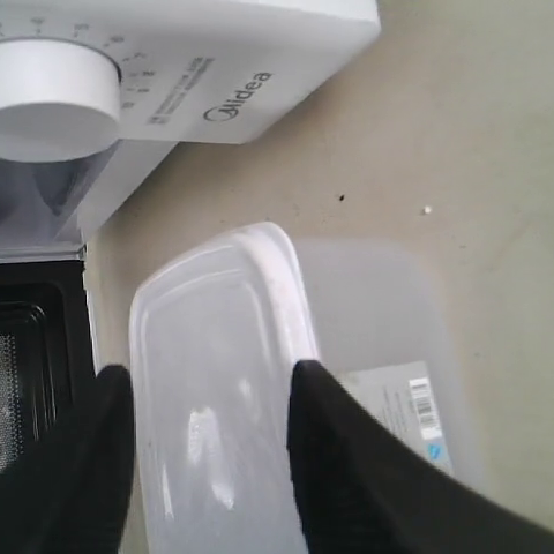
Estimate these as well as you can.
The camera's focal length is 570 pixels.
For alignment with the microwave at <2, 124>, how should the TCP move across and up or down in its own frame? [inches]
left: 2.1 in / up: 2.0 in
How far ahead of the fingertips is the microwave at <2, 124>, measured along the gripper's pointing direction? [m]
0.057 m
